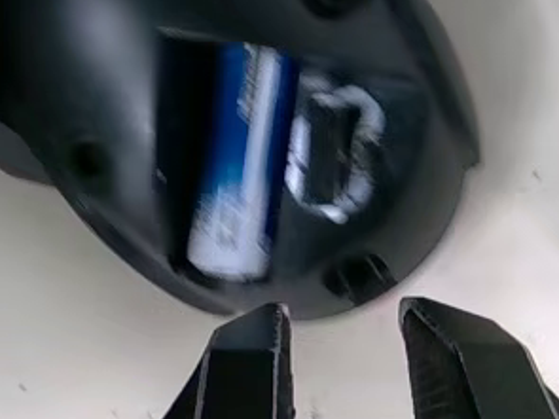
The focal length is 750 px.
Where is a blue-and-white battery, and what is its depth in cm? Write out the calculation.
Pixel: (258, 76)
Opposite edges: (208, 157), (282, 169)
Apparent size = sqrt((282 - 208)**2 + (169 - 157)**2) = 75 px
Physical size ~ 1.1 cm
Depth = focal length * physical size / apparent size = 750 * 1.1 / 75 = 11.0 cm
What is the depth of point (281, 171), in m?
0.11
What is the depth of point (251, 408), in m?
0.07
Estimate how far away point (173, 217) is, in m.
0.11
